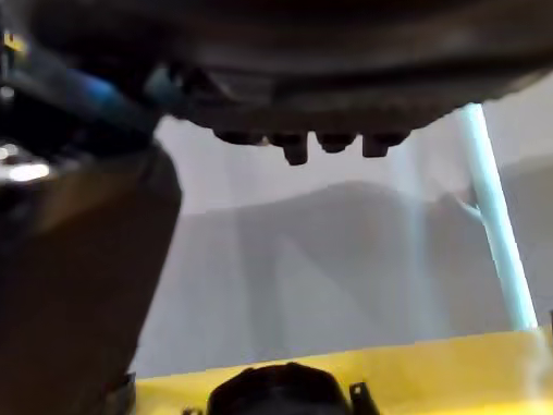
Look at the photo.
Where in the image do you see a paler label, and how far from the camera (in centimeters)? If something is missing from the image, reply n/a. n/a
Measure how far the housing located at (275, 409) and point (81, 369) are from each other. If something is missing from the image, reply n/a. 3.8 centimetres
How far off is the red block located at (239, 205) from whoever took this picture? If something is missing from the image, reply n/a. n/a
